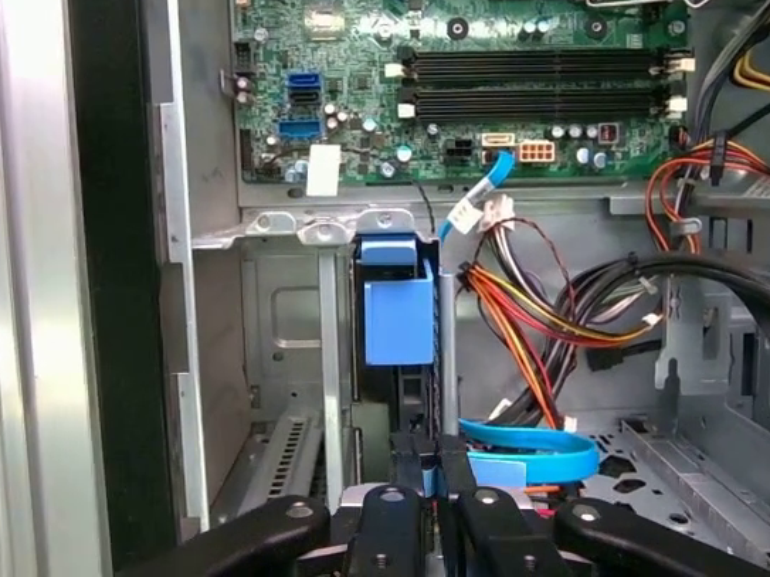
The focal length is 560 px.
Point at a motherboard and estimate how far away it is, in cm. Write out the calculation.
Position in the image: (420, 34)
Endpoints: (233, 40), (687, 40)
Size in the image = 687 − 233 = 454 px
Real size ≈ 24.2 cm
Depth = focal length × real size / size in the image = 560 × 24.2 / 454 = 29.9 cm
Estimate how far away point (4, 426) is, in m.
0.33
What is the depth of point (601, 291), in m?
0.28
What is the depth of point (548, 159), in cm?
29.4
